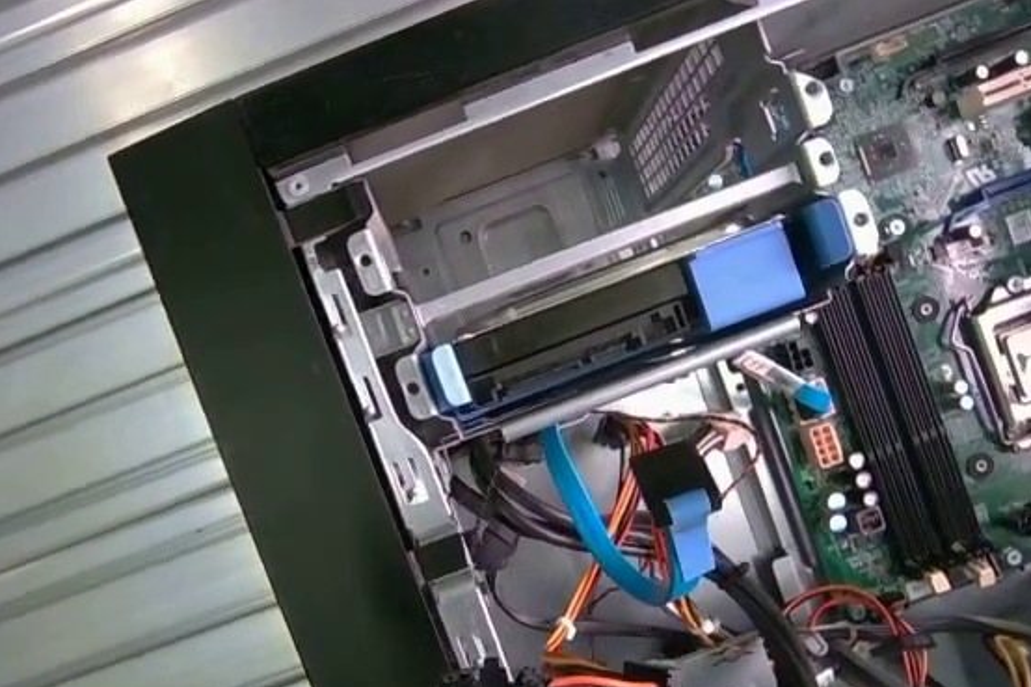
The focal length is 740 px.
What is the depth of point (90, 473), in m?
0.363
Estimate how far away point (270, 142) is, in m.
0.180
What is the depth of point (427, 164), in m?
0.272
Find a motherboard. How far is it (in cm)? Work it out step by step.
Location: (916, 486)
Opposite edges: (908, 26), (908, 598)
Size in pixels = 598 - 26 = 572 px
Real size ≈ 25.7 cm
Depth = focal length × real size / size in pixels = 740 × 25.7 / 572 = 33.2 cm
